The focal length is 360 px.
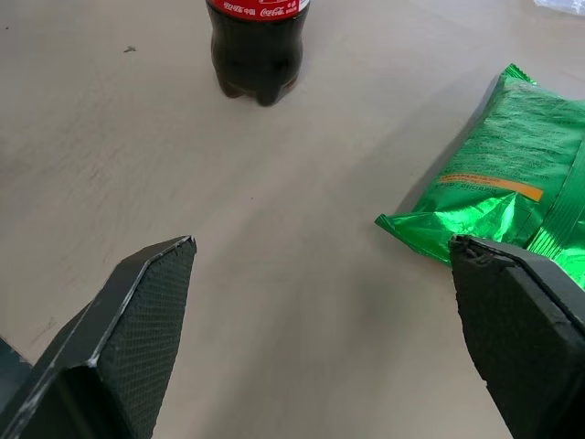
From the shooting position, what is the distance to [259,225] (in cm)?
18.7

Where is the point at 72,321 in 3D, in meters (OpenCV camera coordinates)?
(-0.038, 0.019, 0.064)

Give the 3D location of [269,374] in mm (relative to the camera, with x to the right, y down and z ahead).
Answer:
(-7, 65, 149)

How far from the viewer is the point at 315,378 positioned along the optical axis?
0.15 m

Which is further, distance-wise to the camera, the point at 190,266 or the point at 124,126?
the point at 124,126

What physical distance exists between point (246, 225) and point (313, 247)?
0.120 feet

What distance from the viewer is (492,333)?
0.252 feet

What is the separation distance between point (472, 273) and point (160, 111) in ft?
0.66

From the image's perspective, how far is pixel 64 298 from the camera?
0.528ft

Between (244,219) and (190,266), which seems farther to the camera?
(244,219)

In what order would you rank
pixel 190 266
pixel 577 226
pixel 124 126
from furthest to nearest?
1. pixel 124 126
2. pixel 577 226
3. pixel 190 266

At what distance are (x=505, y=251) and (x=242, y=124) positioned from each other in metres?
0.17

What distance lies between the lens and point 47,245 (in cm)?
17.4

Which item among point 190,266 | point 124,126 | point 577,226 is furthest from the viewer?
point 124,126

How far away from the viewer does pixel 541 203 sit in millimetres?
159

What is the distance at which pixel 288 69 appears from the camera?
0.22 m

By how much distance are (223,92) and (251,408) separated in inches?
7.28

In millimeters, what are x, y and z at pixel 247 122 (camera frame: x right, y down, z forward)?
(-24, -59, 223)

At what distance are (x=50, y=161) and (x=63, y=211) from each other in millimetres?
36

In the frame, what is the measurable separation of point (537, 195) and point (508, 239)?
2.8 cm

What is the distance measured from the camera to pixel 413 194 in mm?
199

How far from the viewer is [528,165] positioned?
173 mm
